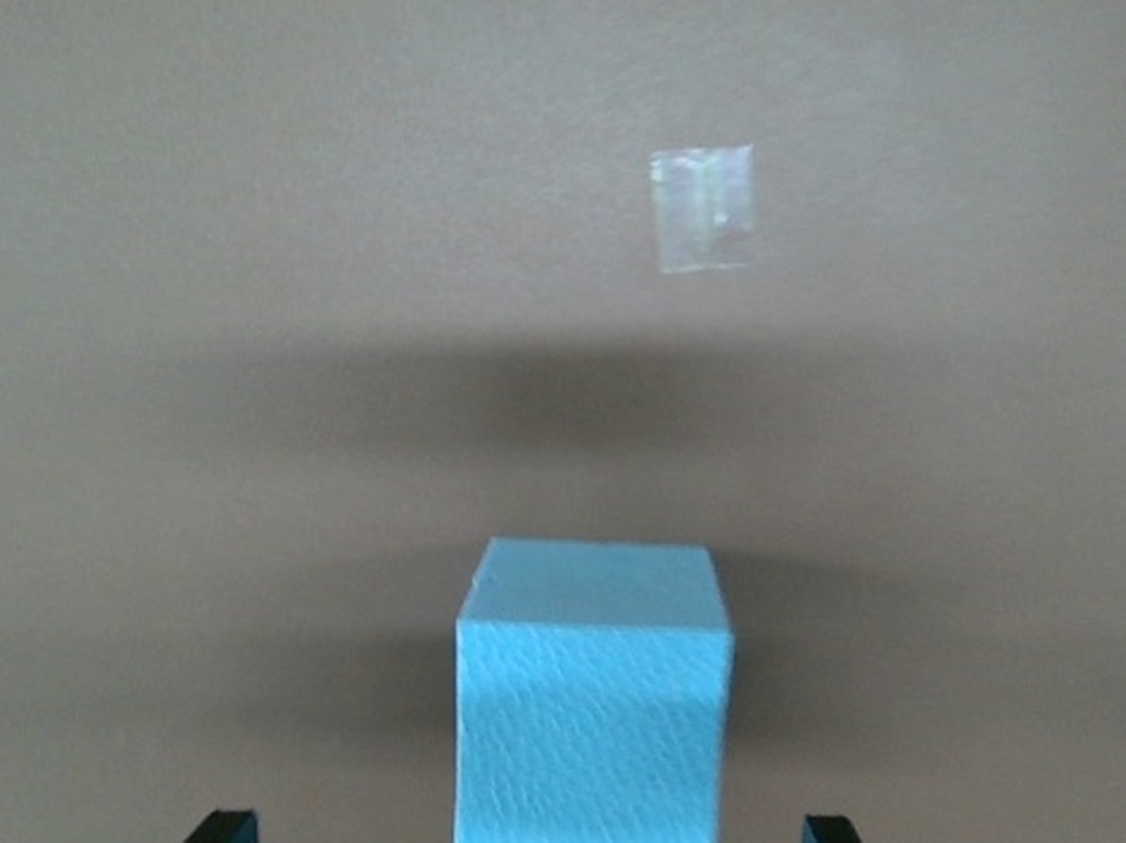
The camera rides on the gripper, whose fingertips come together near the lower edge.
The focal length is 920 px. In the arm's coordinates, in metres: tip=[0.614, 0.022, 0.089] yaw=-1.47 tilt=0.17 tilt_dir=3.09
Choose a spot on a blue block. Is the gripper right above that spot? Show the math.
Blue block: at (592, 642)
Spot straight below the gripper: (552, 700)
Offset right in the image ≈ 0.009 m
Offset up in the image ≈ 0.013 m
Image right, in the arm's axes = (cos(yaw), sin(yaw)) = (cos(-1.47), sin(-1.47)) = (0.101, -0.995)
Image up, in the arm's axes = (-sin(yaw), cos(yaw)) = (0.995, 0.101)
Move = offset right × image right + offset up × image up = 0.009 × (0.101, -0.995) + 0.013 × (0.995, 0.101) = (0.014, -0.008) m
Target = tip + move = (0.614, 0.022) + (0.014, -0.008) = (0.628, 0.014) m
Distance to move = √(0.014² + (-0.008)²) = 0.016 m
Lined up (within 0.02 m)? 0.016 < 0.02, so yes
